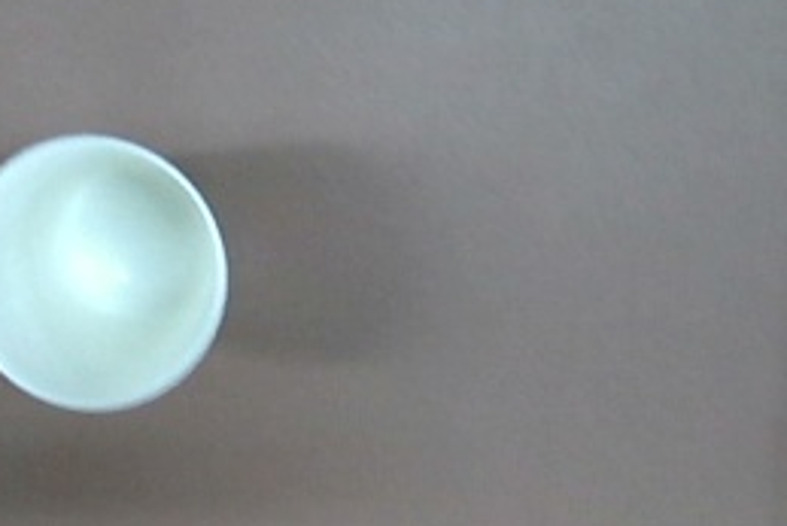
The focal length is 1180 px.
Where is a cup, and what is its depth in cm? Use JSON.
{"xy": [89, 263], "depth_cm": 40.7}
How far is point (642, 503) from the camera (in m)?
0.42
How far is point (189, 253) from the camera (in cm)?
40.2
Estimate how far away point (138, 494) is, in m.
0.43
